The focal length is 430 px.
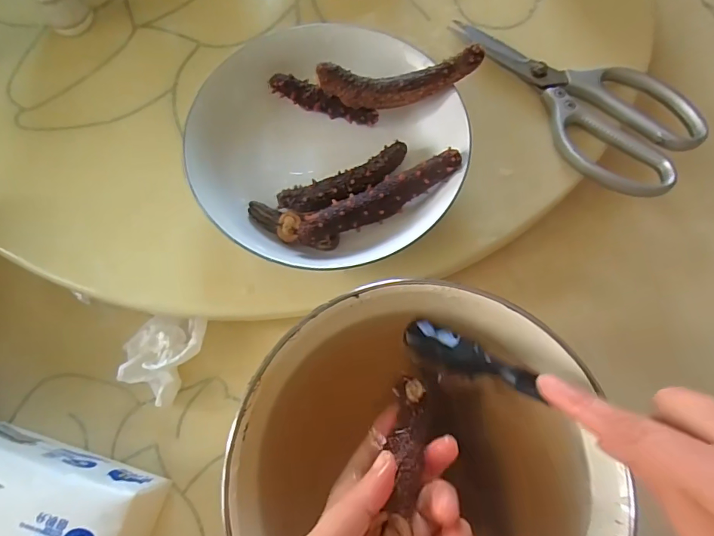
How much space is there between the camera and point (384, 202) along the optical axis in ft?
0.918

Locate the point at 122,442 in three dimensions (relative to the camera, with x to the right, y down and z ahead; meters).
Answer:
(-0.163, 0.121, 0.302)

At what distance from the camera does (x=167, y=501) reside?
287mm

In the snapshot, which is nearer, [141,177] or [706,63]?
[141,177]

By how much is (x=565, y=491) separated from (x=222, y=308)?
0.237 m

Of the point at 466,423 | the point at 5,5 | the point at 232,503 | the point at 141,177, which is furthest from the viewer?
the point at 5,5

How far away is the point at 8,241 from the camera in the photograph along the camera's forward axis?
303mm

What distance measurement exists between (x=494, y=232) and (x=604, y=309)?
111mm

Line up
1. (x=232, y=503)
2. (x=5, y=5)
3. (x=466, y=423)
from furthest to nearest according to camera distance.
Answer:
(x=5, y=5) → (x=466, y=423) → (x=232, y=503)

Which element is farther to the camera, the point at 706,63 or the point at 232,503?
the point at 706,63

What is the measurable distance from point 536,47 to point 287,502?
37.5 centimetres

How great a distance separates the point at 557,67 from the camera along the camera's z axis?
1.109ft

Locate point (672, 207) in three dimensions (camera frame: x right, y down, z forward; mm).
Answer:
(258, -50, 354)

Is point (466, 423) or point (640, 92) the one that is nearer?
point (466, 423)

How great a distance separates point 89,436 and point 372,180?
0.866 ft

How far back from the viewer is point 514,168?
32.1 centimetres

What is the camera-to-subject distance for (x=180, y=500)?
0.949 feet

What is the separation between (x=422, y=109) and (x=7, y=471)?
34.2cm

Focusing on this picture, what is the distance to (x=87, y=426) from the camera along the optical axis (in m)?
0.303

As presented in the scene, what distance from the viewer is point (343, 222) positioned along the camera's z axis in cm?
27.3

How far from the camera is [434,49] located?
356 mm

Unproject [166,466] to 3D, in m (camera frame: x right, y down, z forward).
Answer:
(-0.130, 0.135, 0.296)

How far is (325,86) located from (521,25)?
18.9cm
